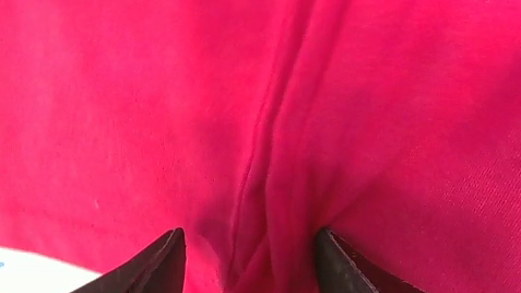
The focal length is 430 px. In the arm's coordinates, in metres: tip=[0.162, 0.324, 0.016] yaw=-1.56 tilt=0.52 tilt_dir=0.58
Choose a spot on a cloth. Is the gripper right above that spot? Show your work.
Cloth: at (252, 84)
Going straight down, the gripper lands at: (249, 241)
Gap right in the picture ≈ 0.001 m
Gap up in the picture ≈ 0.053 m
Picture right, in the arm's axes = (cos(yaw), sin(yaw)) = (cos(-1.56), sin(-1.56)) = (0.011, -1.000)
Picture up, in the arm's axes = (-sin(yaw), cos(yaw)) = (1.000, 0.011)
Move = gap right × picture right + gap up × picture up = 0.001 × (0.011, -1.000) + 0.053 × (1.000, 0.011) = (0.053, 0.000) m
Target = tip + move = (0.162, 0.324) + (0.053, 0.000) = (0.215, 0.324) m
Length of the move = √(0.053² + 0.000²) = 0.053 m
Lined up (within 0.02 m)? 0.053 ≥ 0.02, so no
